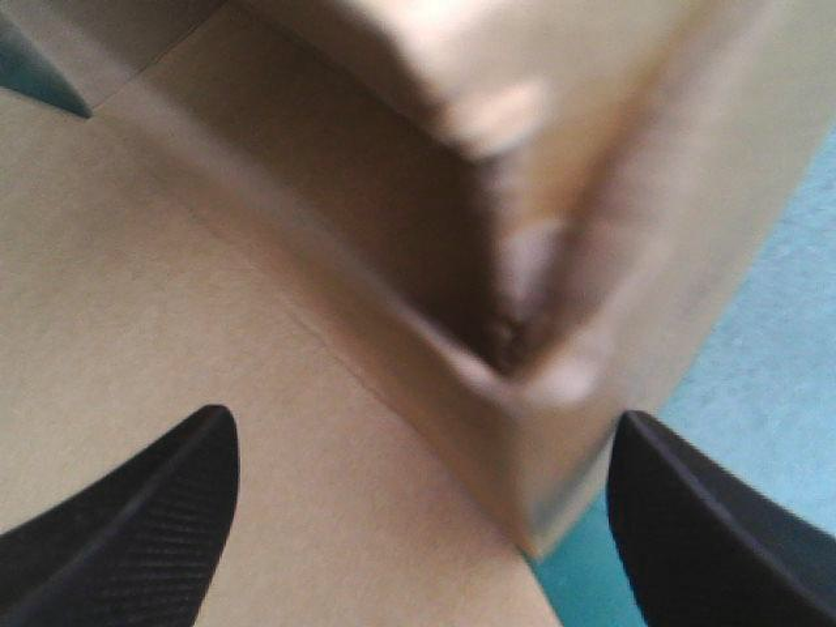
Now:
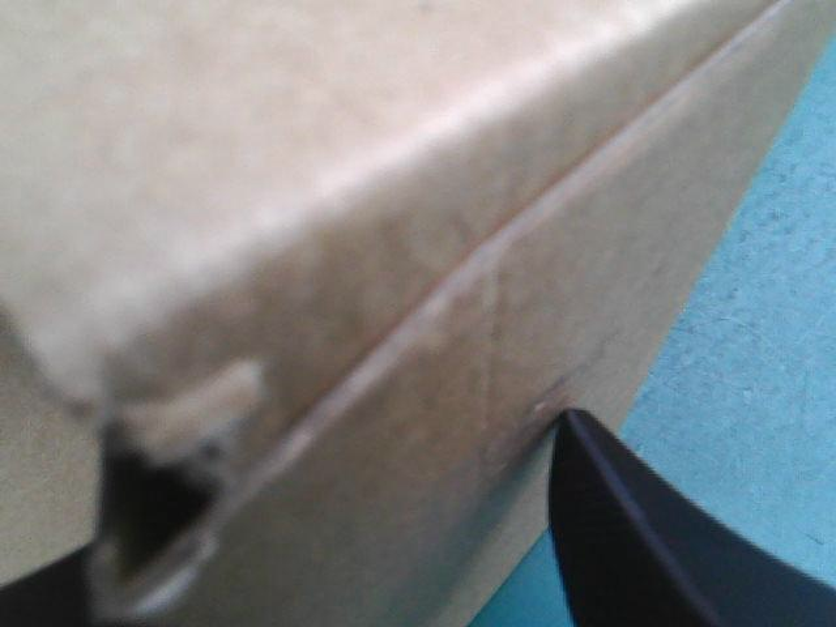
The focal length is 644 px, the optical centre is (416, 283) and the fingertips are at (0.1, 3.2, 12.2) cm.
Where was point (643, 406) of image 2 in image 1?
[741, 296]
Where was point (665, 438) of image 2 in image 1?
[763, 326]
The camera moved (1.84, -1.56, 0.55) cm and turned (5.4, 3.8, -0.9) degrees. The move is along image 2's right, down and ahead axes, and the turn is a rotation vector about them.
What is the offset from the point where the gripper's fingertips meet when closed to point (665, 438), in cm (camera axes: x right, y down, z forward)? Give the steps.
Same point in image 1: (763, 326)
Lens distortion: small
Without the rotation = (763, 326) rotated by (-5.4, -3.8, 0.9) degrees = (712, 390)
Shift in y = 390 - 438 = -48 px
Pixels from centre = 390 - 283 = 107 px
Depth = (focal length × move down - pixels from centre × move ahead) / shift = (644 × (-1.56) - 107 × 0.55) / (-48) = (-1004.64 - 58.85) / (-48) = -1063.49 / (-48) = 22.2 cm
Right of the camera = (x - centre x) × depth / focal length = (665 - 416) × 22.2 / 644 = 8.6 cm
Down from the camera = (y - centre y) × depth / focal length = (438 - 283) × 22.2 / 644 = 5.3 cm
Offset = (right, down, depth) - fingertips = (8.6, 5.3, 22.2) - (0.1, 3.2, 12.2) = (8.5, 2.1, 10.0) cm
If I closed now, would that point be between the fingertips? no
